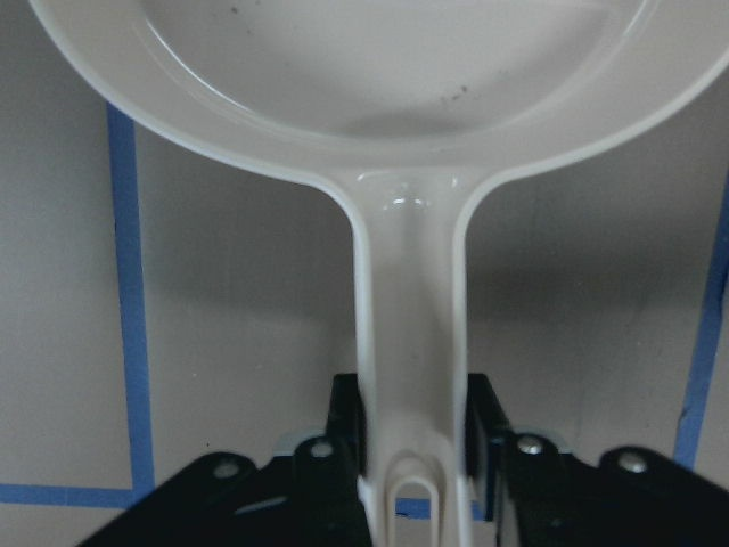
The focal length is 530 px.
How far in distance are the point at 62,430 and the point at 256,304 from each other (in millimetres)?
102

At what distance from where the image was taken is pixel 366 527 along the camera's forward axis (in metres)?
0.081

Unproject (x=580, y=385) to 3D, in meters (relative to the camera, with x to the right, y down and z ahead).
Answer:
(0.088, 0.048, 0.226)

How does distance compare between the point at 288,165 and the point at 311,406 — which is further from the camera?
the point at 311,406

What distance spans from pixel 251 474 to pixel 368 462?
0.149ft

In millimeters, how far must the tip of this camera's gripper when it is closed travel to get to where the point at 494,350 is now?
74

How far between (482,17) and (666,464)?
0.157 m

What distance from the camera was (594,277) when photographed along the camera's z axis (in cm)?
21.5

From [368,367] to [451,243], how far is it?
0.041 metres

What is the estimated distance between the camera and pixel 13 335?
217mm

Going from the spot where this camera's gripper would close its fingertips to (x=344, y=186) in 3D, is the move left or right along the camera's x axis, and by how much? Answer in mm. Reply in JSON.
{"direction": "left", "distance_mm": 20}

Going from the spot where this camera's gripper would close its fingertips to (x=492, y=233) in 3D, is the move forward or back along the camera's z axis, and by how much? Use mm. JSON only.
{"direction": "forward", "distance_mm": 51}

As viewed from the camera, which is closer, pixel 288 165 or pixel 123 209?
pixel 288 165

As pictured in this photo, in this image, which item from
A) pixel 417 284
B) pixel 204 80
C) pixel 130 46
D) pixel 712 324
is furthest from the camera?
pixel 712 324

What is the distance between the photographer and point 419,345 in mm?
151

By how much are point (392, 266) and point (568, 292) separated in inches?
3.95

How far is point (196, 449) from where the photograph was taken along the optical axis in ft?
0.753

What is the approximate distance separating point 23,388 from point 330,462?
0.594 ft

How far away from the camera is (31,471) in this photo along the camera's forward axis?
0.231 meters

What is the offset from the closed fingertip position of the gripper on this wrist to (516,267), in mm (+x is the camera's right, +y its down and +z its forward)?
(46, -41, 55)

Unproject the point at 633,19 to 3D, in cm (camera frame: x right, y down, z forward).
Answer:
(9.2, -9.0, 18.8)

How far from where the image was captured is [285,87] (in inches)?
7.69

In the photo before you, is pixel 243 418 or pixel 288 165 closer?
pixel 288 165

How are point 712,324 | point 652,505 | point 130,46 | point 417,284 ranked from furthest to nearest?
point 712,324, point 130,46, point 417,284, point 652,505

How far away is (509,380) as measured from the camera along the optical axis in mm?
225

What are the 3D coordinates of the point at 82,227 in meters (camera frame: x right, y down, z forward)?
(-0.114, -0.018, 0.208)

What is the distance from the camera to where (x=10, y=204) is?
0.205 metres
